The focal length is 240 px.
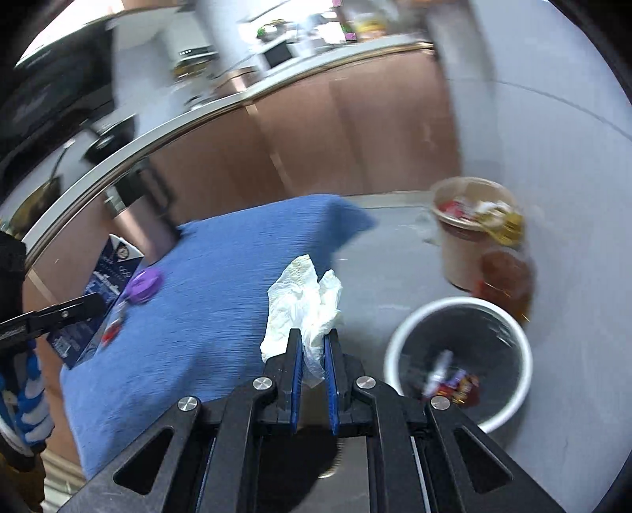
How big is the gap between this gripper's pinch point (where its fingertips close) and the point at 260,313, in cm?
13.0

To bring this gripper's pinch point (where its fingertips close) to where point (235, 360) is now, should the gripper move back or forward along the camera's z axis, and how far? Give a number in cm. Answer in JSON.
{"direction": "forward", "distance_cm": 8.4}

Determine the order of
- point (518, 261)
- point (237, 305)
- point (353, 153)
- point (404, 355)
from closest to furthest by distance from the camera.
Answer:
point (237, 305) → point (404, 355) → point (518, 261) → point (353, 153)

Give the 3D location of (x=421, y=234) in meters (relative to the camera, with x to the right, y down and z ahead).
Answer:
(0.458, -0.167, 0.936)

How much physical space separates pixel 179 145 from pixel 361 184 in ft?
2.776

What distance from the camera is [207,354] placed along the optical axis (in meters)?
0.227

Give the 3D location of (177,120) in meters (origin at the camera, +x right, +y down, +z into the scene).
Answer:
(-0.513, -0.592, 0.691)

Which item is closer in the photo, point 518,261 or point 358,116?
point 518,261

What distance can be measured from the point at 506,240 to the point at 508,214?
0.053 metres

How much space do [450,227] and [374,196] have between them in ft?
2.144

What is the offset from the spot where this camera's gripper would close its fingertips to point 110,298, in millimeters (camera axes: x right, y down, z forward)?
(-165, -16, 18)

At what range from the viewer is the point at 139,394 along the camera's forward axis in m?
0.218

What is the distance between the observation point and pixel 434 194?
62.4 centimetres

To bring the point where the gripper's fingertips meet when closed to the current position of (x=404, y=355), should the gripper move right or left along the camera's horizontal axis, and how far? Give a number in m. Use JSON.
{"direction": "right", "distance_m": 0.156}

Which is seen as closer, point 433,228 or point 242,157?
point 433,228

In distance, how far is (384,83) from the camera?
2.305 feet

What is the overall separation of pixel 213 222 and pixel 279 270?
0.343 metres

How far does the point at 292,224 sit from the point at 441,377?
0.423 meters

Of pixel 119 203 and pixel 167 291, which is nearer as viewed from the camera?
pixel 167 291

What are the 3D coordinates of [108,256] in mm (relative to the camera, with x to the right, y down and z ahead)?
(-163, -14, 144)

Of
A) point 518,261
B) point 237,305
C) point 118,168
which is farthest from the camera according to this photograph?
point 118,168

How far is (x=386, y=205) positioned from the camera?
3.765 feet

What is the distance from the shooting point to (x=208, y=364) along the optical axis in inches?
8.53

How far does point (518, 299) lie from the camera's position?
38.4 centimetres

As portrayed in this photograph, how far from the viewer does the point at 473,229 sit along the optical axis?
477mm

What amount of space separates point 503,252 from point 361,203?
845 mm

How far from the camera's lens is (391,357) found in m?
0.361
